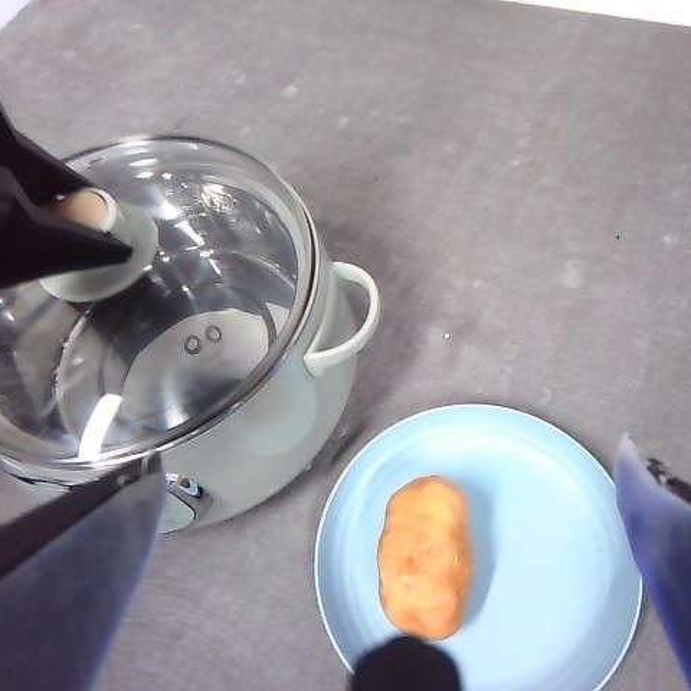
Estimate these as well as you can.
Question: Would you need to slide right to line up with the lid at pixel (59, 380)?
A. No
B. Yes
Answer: A. No

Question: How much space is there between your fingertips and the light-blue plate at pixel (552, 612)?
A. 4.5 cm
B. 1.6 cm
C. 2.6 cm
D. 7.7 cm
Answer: A. 4.5 cm

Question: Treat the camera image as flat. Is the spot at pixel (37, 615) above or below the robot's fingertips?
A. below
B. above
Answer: A. below

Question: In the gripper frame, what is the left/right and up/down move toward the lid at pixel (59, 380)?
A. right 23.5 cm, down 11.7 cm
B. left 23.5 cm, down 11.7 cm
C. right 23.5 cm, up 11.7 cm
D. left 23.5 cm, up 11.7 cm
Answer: B. left 23.5 cm, down 11.7 cm

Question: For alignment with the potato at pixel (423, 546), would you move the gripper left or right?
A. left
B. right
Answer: B. right

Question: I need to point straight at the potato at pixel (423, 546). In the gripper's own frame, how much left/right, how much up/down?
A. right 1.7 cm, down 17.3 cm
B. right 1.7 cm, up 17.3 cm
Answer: A. right 1.7 cm, down 17.3 cm

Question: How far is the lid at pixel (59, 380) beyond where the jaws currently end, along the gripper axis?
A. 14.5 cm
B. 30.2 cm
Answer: B. 30.2 cm

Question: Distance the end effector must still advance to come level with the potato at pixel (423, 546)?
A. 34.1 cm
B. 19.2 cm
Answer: B. 19.2 cm

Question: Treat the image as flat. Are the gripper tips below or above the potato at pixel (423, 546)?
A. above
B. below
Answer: A. above

